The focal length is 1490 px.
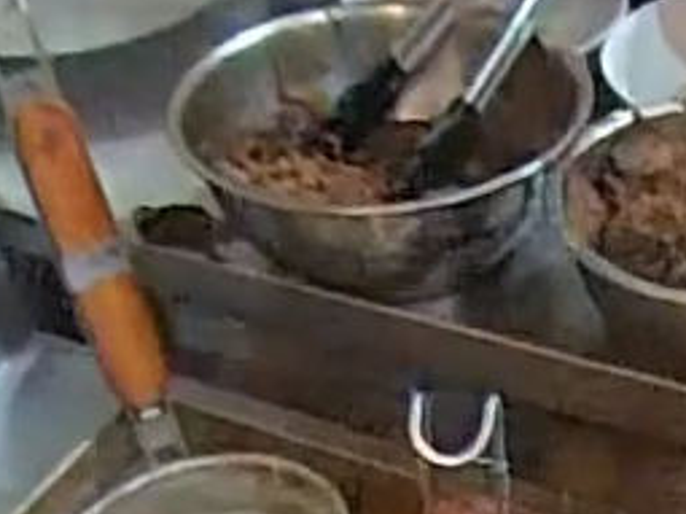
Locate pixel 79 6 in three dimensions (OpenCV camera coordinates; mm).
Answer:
(-144, -138, 851)

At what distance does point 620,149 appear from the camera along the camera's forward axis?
72.8 centimetres

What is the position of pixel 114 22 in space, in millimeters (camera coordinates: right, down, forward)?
(-127, -132, 864)

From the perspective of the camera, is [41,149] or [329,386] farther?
[329,386]

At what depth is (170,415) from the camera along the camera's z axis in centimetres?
75.4

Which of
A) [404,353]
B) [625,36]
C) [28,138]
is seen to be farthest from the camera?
[625,36]

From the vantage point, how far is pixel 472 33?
815mm

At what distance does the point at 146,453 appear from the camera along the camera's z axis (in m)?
0.745

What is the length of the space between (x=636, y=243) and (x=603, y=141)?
0.272 feet

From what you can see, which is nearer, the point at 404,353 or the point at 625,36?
the point at 404,353

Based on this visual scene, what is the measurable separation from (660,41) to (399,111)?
162 mm

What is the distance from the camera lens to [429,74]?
2.705ft

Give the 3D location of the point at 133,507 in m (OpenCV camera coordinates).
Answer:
(-0.097, 0.117, 0.719)

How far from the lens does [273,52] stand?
802 millimetres

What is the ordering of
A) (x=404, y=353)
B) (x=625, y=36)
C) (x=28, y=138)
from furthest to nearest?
1. (x=625, y=36)
2. (x=404, y=353)
3. (x=28, y=138)

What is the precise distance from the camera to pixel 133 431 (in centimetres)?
74.6

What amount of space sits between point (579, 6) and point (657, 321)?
0.295 m

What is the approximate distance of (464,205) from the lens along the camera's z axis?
67.2 cm

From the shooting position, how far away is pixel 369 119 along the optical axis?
2.741ft

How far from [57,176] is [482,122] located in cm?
21.0

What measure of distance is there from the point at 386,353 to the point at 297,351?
45mm

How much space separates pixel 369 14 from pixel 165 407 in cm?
23.5
